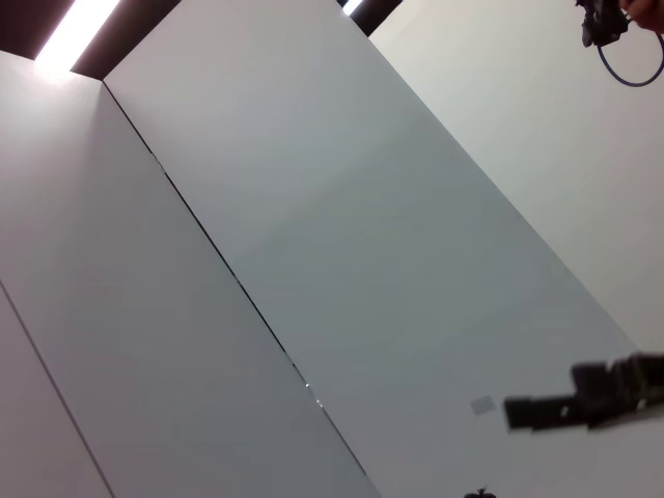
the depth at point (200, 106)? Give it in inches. approx. 42.5 in
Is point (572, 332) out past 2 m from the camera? no
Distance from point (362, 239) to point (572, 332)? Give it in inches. approx. 12.4 in
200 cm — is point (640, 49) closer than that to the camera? no
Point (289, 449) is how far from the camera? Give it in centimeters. approx. 81.8 cm
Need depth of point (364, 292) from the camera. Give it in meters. approx. 0.934 m
